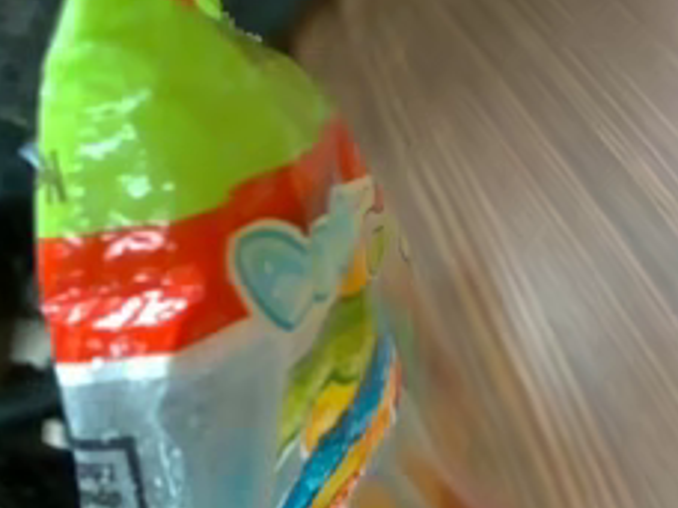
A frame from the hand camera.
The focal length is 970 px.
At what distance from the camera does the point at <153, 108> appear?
That's 6.7 centimeters.
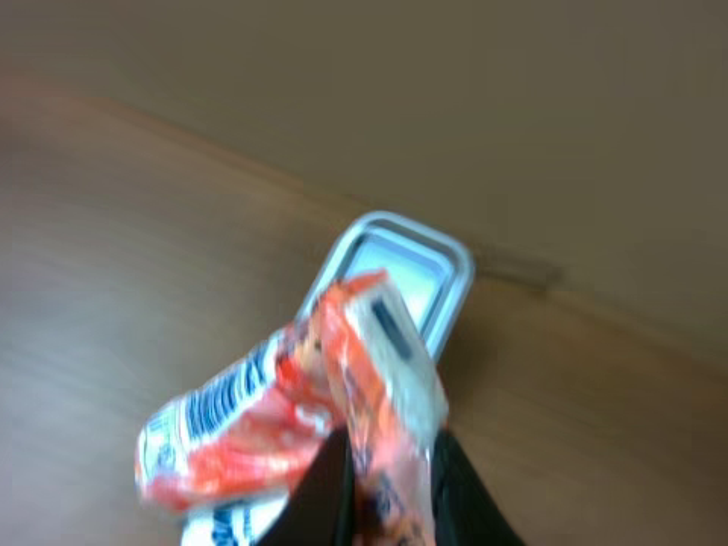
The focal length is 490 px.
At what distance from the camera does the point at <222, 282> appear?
That's 41.7 centimeters.
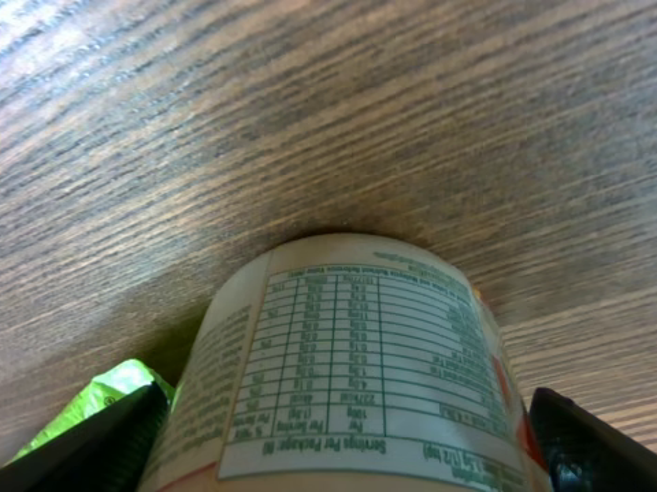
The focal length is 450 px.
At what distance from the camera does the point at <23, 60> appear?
That's 7.9 centimeters.
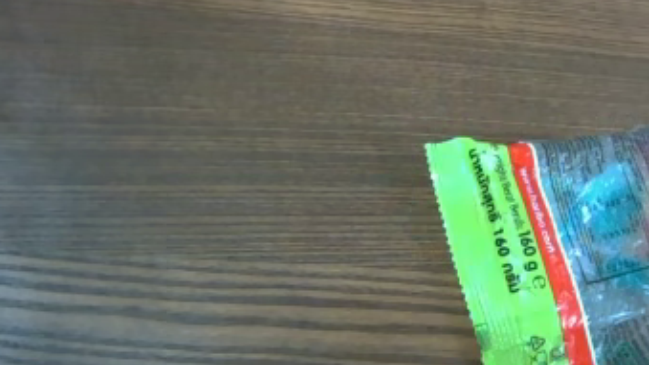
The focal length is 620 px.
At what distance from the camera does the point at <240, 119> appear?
That's 25.2 centimeters.
